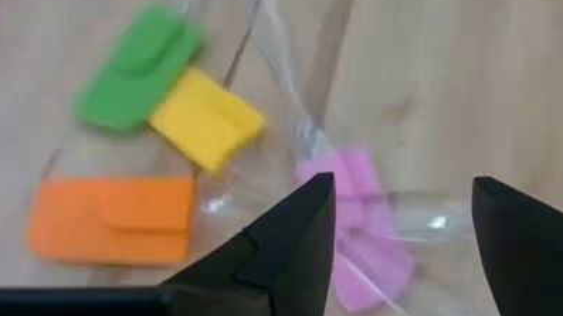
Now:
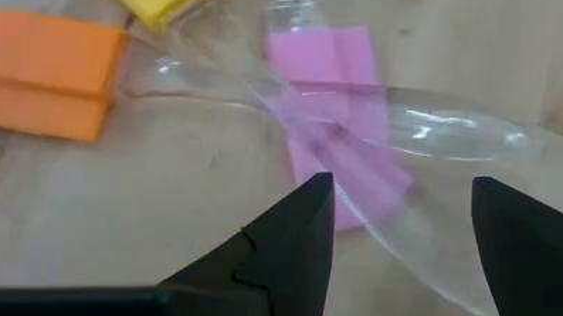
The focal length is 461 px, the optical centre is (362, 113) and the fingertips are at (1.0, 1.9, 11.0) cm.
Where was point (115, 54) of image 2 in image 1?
[191, 199]
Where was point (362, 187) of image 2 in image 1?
[379, 271]
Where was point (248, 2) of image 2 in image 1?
[278, 142]
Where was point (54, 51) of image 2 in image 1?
[150, 203]
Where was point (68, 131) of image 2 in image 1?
[165, 260]
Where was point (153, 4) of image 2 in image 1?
[213, 158]
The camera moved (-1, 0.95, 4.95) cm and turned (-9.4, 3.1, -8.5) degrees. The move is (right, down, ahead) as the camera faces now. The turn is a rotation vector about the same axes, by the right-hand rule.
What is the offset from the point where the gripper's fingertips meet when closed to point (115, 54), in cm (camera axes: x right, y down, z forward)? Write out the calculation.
Match in image 1: (191, 199)
Lens distortion: small
With the camera's turn undone = (191, 199) rotated by (9.4, -3.1, 8.5) degrees = (159, 96)
Parallax in x = 159 - 115 = 44 px
Pixels from centre = 159 - 362 = -203 px
Depth = (focal length × move right - pixels from centre × move ahead) / parallax = (461 × (-1) - (-203) × 4.95) / 44 = (-461 - (-1004.85)) / 44 = 543.85 / 44 = 12.4 cm
Right of the camera = (x - centre x) × depth / focal length = (115 - 362) × 12.4 / 461 = -6.6 cm
Down from the camera = (y - centre y) × depth / focal length = (54 - 113) × 12.4 / 461 = -1.6 cm
Offset = (right, down, depth) - fingertips = (-6.6, -1.6, 12.4) - (1.0, 1.9, 11.0) = (-7.6, -3.5, 1.4) cm
Is that point where the fingertips would close? no
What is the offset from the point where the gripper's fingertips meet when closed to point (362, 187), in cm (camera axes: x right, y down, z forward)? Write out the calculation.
Match in image 1: (379, 271)
Lens distortion: small
With the camera's turn undone = (379, 271) rotated by (9.4, -3.1, 8.5) degrees = (337, 190)
Parallax in x = 337 - 362 = -25 px
Pixels from centre = 337 - 362 = -25 px
Depth = (focal length × move right - pixels from centre × move ahead) / parallax = (461 × (-1) - (-25) × 4.95) / (-25) = (-461 - (-123.75)) / (-25) = -337.25 / (-25) = 13.5 cm
Right of the camera = (x - centre x) × depth / focal length = (362 - 362) × 13.5 / 461 = 0.0 cm
Down from the camera = (y - centre y) × depth / focal length = (187 - 113) × 13.5 / 461 = 2.2 cm
Offset = (right, down, depth) - fingertips = (0.0, 2.2, 13.5) - (1.0, 1.9, 11.0) = (-1.0, 0.3, 2.5) cm
Is that point where the fingertips would close? no
